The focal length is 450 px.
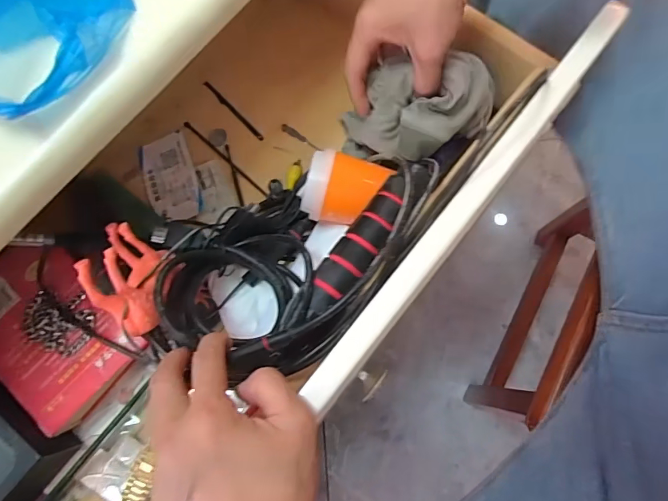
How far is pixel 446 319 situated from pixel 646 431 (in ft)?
1.446

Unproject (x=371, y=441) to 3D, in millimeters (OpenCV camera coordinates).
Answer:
(56, 283, 667)

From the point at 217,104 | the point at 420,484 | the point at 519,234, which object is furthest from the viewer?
the point at 519,234

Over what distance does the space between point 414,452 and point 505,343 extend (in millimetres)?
209

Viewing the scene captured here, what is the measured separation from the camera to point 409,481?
2.143 feet

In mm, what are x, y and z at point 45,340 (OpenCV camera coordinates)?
(-218, 68, 341)

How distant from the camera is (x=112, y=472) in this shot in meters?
0.367

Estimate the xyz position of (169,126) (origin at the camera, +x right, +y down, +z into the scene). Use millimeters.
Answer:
(-163, -123, 448)

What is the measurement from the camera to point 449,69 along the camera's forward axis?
1.131ft

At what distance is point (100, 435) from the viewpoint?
1.194ft

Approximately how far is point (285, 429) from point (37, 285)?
253 mm

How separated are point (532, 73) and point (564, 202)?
0.432 metres

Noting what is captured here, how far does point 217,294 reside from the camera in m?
0.375

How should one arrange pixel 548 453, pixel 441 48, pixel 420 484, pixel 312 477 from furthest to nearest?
pixel 420 484 > pixel 441 48 > pixel 548 453 > pixel 312 477

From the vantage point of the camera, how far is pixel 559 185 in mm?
743

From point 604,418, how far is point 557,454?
3.7 centimetres

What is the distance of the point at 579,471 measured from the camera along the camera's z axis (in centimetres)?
26.5

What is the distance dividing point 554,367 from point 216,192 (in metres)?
0.346

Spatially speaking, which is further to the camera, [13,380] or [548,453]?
[13,380]

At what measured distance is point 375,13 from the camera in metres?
0.324

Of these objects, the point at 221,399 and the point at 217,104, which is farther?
the point at 217,104

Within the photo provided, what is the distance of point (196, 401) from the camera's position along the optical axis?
22.7cm

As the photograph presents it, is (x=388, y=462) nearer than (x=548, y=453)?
No
